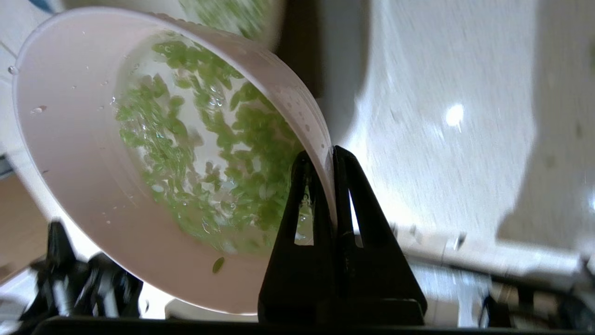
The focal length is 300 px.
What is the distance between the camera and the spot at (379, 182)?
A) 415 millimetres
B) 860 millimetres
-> A) 415 millimetres
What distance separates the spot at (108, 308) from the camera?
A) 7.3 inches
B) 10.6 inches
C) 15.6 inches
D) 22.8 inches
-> D) 22.8 inches
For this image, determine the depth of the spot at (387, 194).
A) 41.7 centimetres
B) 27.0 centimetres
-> A) 41.7 centimetres
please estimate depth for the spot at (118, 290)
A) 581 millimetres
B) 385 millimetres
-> A) 581 millimetres
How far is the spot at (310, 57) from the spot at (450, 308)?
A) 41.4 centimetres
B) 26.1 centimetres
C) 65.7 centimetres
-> A) 41.4 centimetres
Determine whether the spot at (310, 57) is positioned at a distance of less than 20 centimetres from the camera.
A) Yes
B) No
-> B) No
